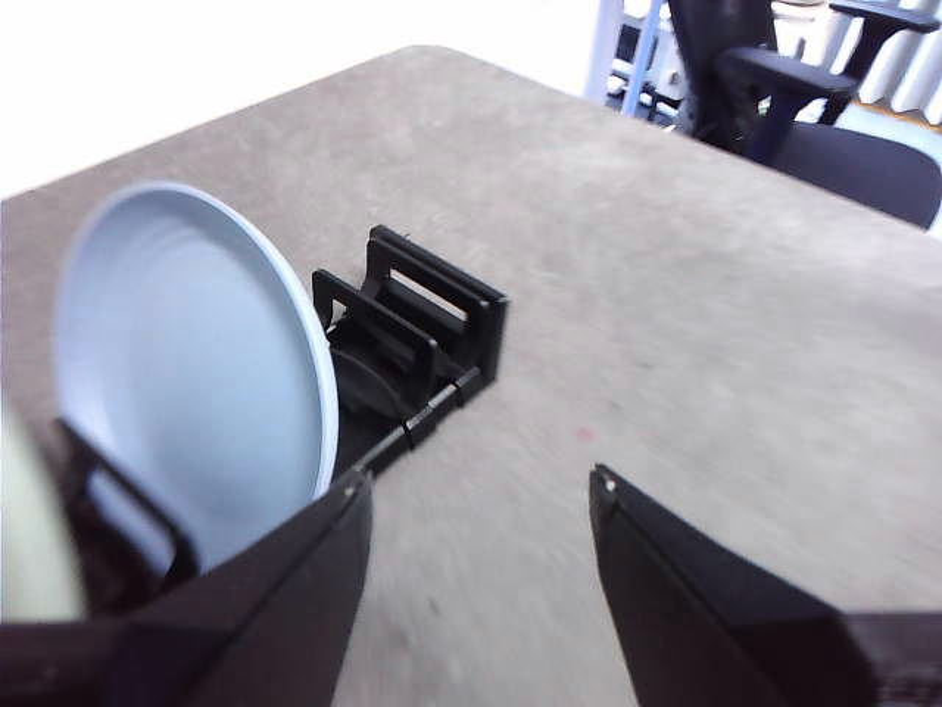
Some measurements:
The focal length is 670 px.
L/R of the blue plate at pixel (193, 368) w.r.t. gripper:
left
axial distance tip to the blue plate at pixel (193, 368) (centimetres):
21
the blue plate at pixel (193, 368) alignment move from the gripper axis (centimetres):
left by 15 and down by 6
